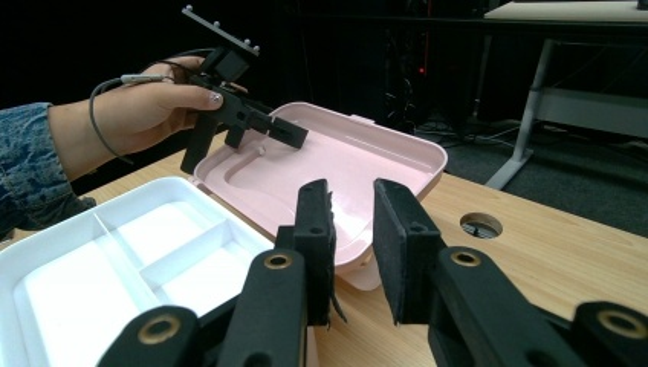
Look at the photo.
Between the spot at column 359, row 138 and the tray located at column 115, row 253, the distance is 10.2 inches.
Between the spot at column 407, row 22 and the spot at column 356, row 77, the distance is 23.0 inches.
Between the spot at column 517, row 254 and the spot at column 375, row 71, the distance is 55.1 inches.
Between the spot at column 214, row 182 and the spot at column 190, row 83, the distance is 4.2 inches.
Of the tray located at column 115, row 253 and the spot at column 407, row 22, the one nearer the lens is the tray located at column 115, row 253.
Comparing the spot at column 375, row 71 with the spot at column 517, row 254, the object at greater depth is the spot at column 375, row 71.
